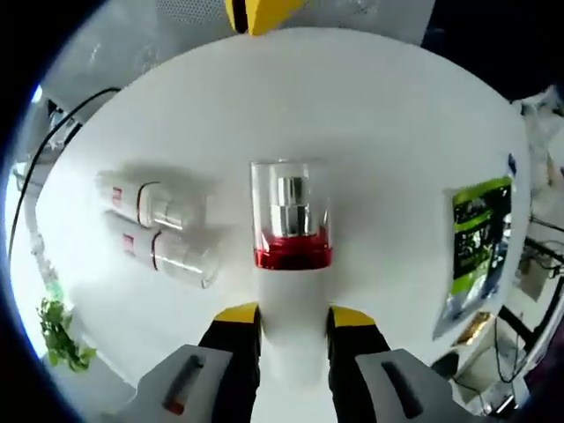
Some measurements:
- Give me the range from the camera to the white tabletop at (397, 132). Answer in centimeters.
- The distance from the camera to the white tabletop at (397, 132) is 9.8 cm.
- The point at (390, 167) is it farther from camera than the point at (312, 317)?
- yes
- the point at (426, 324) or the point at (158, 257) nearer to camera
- Measured from the camera, the closer of the point at (426, 324) and the point at (158, 257) is the point at (158, 257).
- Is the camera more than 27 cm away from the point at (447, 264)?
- no
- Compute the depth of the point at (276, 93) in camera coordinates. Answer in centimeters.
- Relative to the camera, the point at (276, 93) sits at a depth of 9.8 cm.
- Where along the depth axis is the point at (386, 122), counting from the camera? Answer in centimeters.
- Looking through the camera, the point at (386, 122) is about 9.7 cm away.
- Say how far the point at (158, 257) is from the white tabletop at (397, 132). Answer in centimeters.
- The distance of the point at (158, 257) from the white tabletop at (397, 132) is about 17.6 cm.
